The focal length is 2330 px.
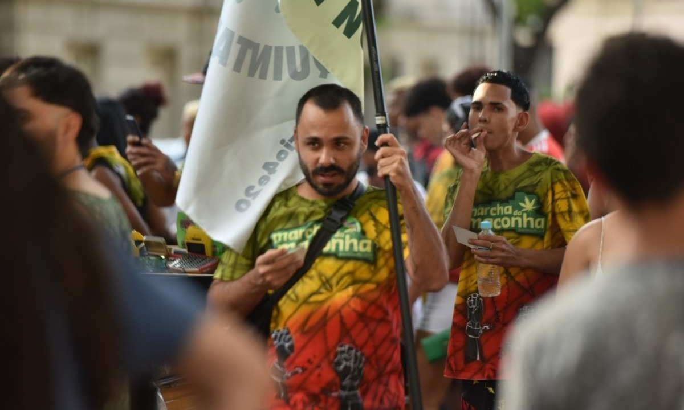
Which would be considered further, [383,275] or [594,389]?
[383,275]

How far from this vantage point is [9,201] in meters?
3.96

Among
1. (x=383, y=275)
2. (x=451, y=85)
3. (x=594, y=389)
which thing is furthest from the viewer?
(x=451, y=85)

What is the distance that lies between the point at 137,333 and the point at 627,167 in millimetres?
1001

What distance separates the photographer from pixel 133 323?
14.7 feet

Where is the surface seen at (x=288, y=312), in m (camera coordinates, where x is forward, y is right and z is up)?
(8.68, -0.20, -0.40)

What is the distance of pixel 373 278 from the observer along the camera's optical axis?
28.3 feet

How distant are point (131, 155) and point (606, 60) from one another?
7180 mm

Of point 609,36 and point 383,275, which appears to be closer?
point 609,36

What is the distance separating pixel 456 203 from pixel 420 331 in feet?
16.7

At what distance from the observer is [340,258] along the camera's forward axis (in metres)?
8.63

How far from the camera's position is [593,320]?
411 centimetres

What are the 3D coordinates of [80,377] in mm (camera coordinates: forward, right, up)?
(4176, -469, -309)

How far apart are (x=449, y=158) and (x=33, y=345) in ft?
37.5

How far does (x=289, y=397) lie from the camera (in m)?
8.53

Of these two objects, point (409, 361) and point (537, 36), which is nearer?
point (409, 361)

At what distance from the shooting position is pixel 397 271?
8.20 metres

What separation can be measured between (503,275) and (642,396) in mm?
5355

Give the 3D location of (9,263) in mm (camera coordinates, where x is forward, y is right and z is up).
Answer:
(3959, -565, -100)

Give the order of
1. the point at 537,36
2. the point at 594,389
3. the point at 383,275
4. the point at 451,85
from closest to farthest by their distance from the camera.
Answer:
1. the point at 594,389
2. the point at 383,275
3. the point at 451,85
4. the point at 537,36

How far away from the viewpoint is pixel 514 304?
941cm

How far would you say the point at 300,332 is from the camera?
858 centimetres

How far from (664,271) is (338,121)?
4.95 metres
